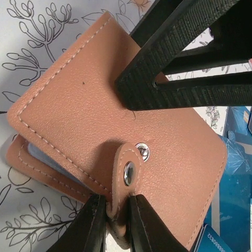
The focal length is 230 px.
Tell me the horizontal and vertical moves to align the end effector with the cover at x=89, y=115. I need it in millimetres. Answer: 11 to the left; 37 up
How deep is the cover at x=89, y=115 relative to the fingertips, in the gripper's pointing direction? I need it in millimetres. Answer: 10
